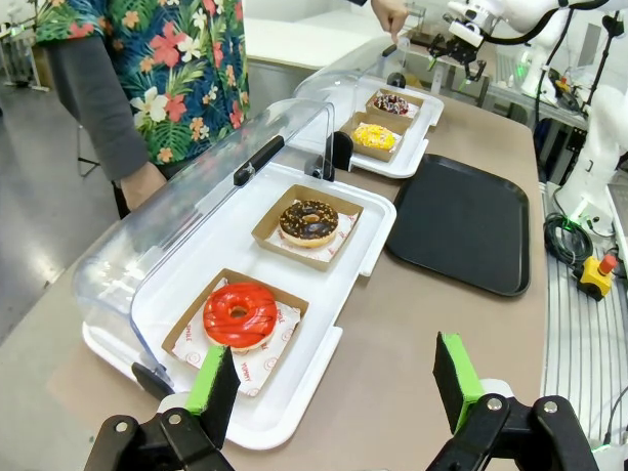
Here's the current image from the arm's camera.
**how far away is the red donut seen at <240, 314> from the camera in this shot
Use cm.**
45.9cm.

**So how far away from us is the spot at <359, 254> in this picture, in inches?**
22.4in.

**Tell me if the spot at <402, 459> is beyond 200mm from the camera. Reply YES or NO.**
YES.

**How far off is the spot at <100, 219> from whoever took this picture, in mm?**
1744mm.

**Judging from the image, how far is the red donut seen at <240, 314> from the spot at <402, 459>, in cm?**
26.6cm.

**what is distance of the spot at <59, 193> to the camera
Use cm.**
189.9cm.

